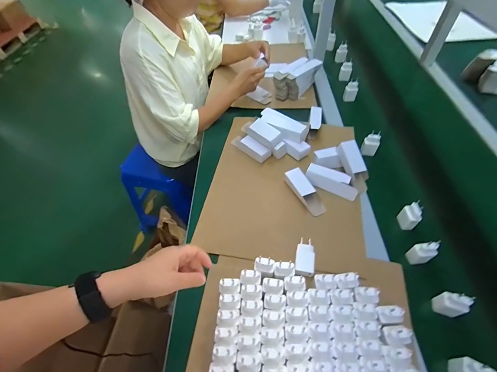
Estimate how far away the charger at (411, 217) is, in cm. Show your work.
Opposite edges: (397, 221), (422, 210)
Actual size ≈ 6.3 cm
Size in the image = sqrt((422 - 397)^2 + (221 - 210)^2) = 27 px
Focal length ≈ 260 px
Depth = focal length * actual size / size in the image = 260 * 6.3 / 27 = 60.7 cm
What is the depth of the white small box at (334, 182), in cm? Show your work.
Opposite edges: (306, 170), (358, 191)
Actual size ≈ 14.3 cm
Size in the image = sqrt((358 - 306)^2 + (191 - 170)^2) = 56 px
Depth = focal length * actual size / size in the image = 260 * 14.3 / 56 = 66.4 cm
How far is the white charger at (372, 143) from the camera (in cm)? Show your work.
Opposite edges: (379, 131), (368, 156)
Actual size ≈ 8.0 cm
Size in the image = sqrt((379 - 368)^2 + (156 - 131)^2) = 27 px
Depth = focal length * actual size / size in the image = 260 * 8.0 / 27 = 77.0 cm
